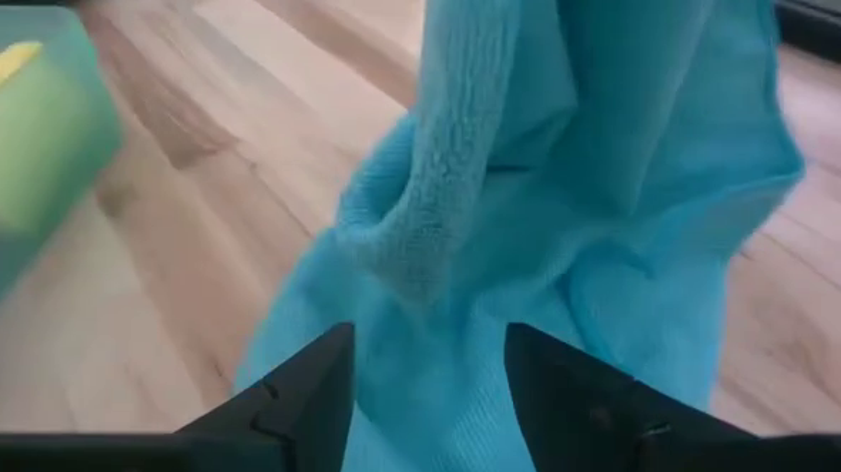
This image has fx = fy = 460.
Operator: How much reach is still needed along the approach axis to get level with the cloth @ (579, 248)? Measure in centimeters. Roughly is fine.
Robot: Still 8 centimeters.
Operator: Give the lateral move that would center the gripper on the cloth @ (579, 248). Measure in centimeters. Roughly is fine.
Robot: 7 centimeters to the right or so.
